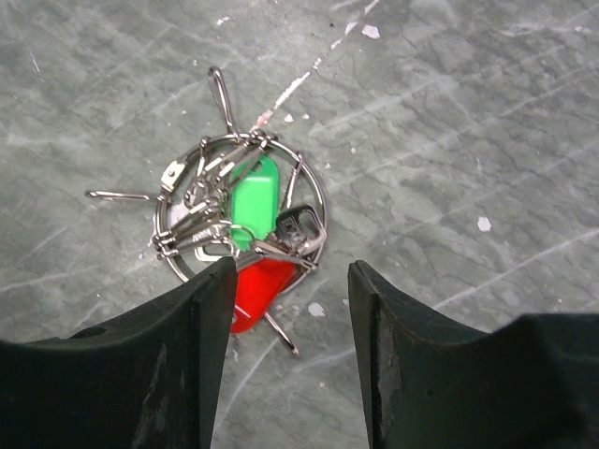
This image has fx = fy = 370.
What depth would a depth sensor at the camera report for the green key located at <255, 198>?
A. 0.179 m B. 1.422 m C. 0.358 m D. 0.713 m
A
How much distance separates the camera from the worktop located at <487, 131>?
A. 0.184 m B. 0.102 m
A
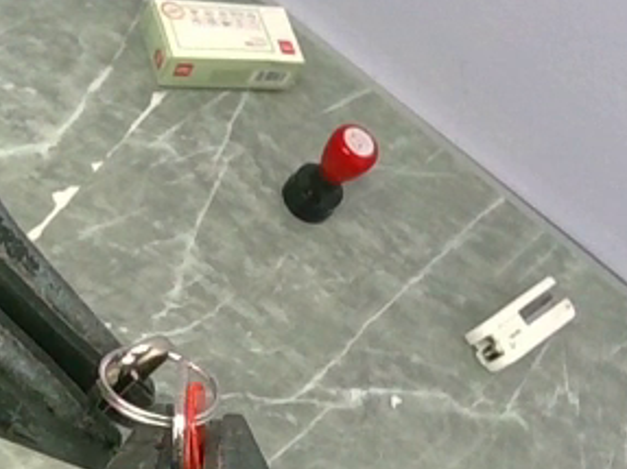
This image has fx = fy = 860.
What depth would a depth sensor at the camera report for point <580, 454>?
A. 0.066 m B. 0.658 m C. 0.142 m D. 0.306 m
B
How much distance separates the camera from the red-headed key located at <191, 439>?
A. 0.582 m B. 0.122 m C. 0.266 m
B
